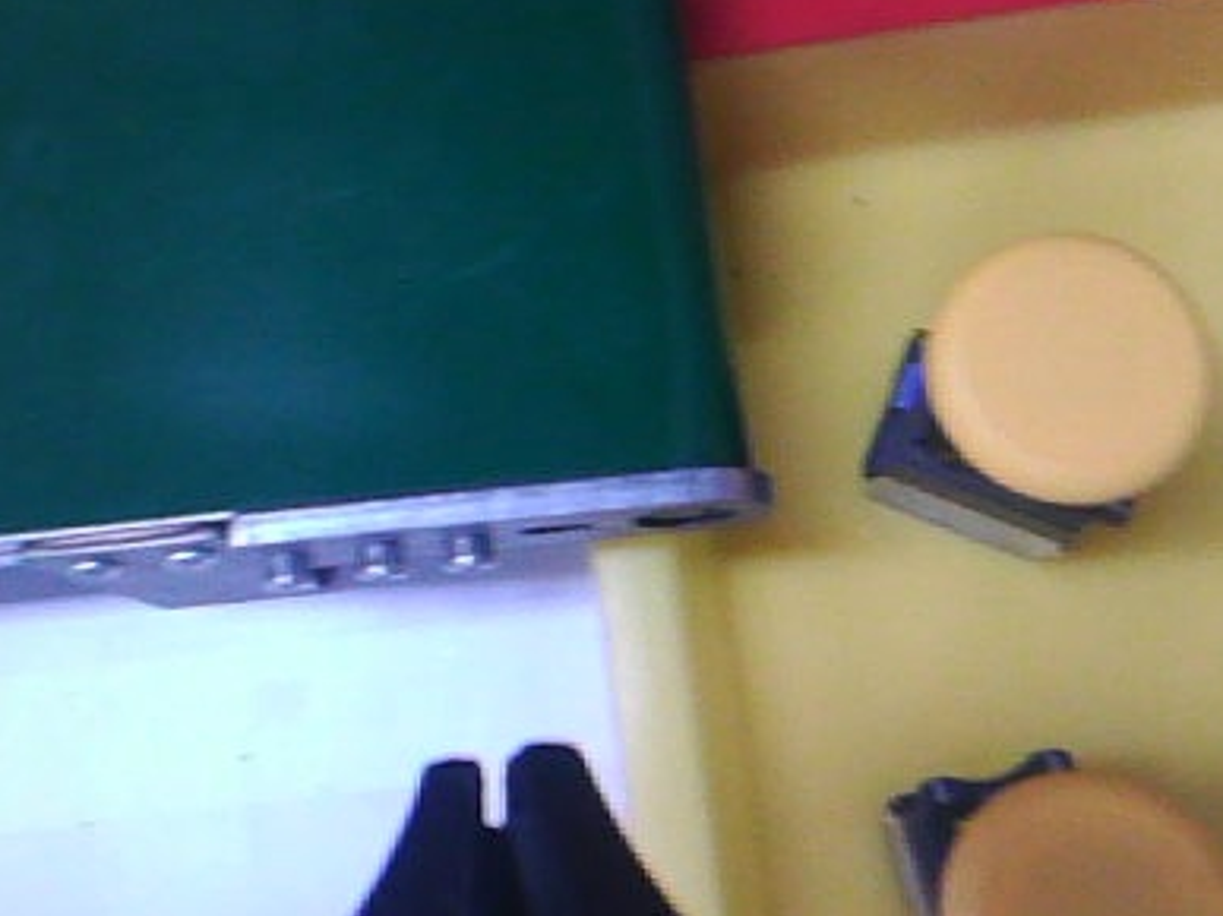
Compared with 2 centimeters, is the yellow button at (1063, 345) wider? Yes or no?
yes
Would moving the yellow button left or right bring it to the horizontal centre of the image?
left
